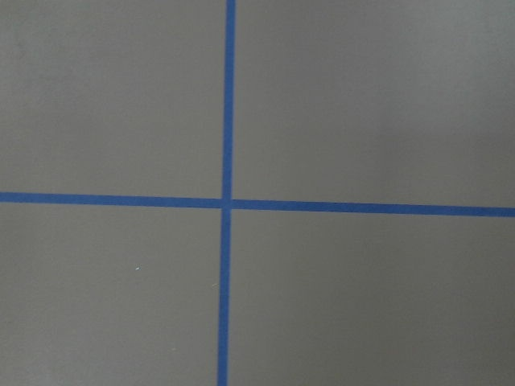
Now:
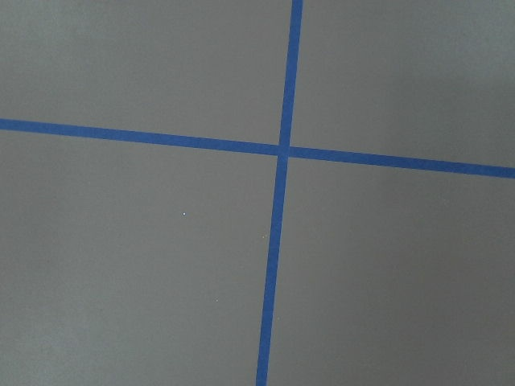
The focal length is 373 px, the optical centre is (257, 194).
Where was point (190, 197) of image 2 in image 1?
[142, 252]
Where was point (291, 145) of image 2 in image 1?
[233, 198]
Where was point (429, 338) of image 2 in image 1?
[373, 368]
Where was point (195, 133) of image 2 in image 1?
[143, 193]
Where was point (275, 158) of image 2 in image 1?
[219, 210]
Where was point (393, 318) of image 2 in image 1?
[339, 352]
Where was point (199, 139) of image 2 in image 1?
[148, 198]
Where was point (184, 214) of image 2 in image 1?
[137, 269]
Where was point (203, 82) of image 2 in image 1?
[149, 146]
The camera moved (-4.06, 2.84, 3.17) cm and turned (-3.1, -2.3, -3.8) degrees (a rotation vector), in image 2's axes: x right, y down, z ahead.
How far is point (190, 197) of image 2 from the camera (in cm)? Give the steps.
Same point in image 1: (142, 252)
Lens distortion: small
With the camera's turn undone = (142, 252) rotated by (3.1, 2.3, 3.8) degrees = (156, 224)
Shift in x = 156 - 190 = -34 px
Pixels from centre = 156 - 257 = -101 px
Depth = (focal length * move right - pixels from centre * move ahead) / shift = (373 * (-4.06) - (-101) * 3.17) / (-34) = (-1514.38 - (-320.17)) / (-34) = -1194.21 / (-34) = 35.1 cm
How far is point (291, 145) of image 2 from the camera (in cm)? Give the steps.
Same point in image 1: (233, 198)
Lens distortion: small
With the camera's turn undone = (233, 198) rotated by (3.1, 2.3, 3.8) degrees = (248, 177)
Shift in x = 248 - 291 = -43 px
Pixels from centre = 248 - 257 = -9 px
Depth = (focal length * move right - pixels from centre * move ahead) / shift = (373 * (-4.06) - (-9) * 3.17) / (-43) = (-1514.38 - (-28.53)) / (-43) = -1485.85 / (-43) = 34.6 cm
